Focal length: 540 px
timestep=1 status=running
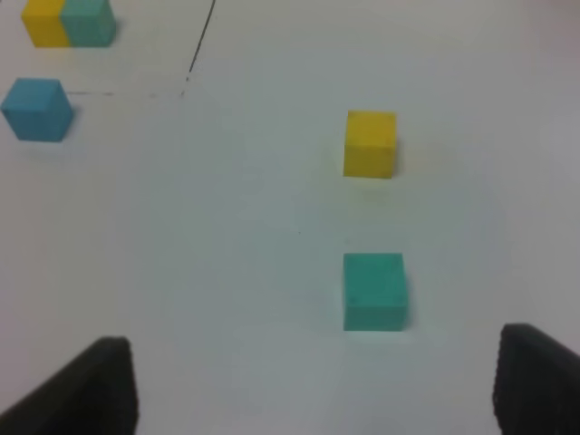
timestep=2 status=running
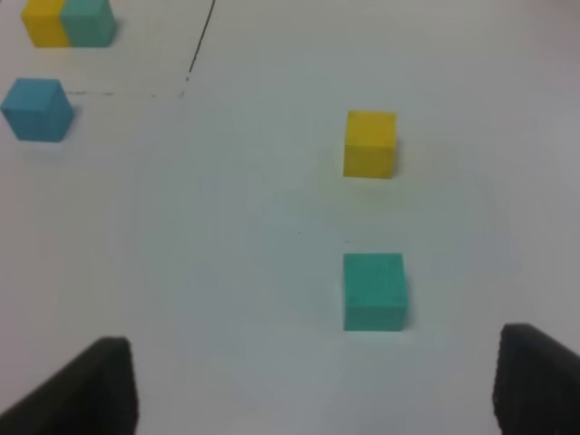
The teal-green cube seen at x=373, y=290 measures 1.7 inches across.
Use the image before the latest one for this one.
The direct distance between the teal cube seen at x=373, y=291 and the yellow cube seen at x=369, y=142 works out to 5.3 inches.
